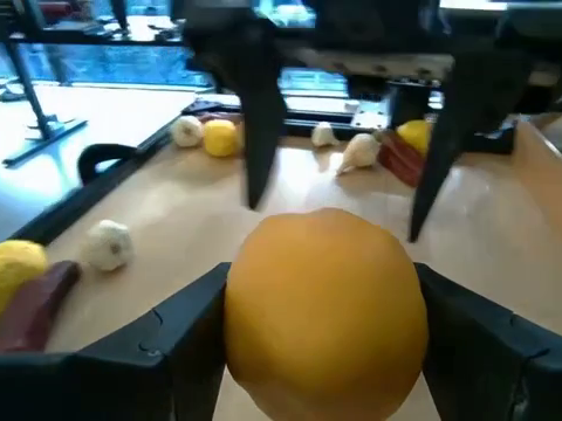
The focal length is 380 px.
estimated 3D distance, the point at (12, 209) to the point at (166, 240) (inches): 82.7
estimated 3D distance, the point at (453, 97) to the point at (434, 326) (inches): 4.2
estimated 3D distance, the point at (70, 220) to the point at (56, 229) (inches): 0.8
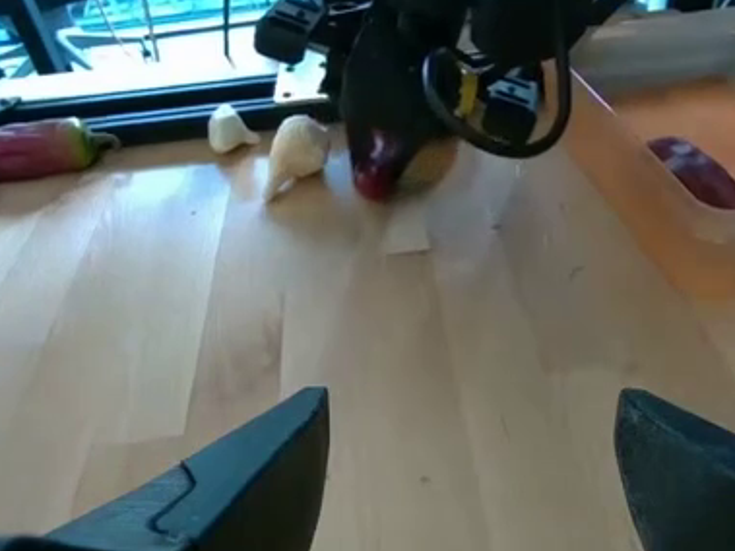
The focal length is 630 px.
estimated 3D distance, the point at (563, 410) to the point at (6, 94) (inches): 23.8
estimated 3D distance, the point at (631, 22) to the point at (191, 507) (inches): 22.3
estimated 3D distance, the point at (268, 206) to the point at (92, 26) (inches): 101.3
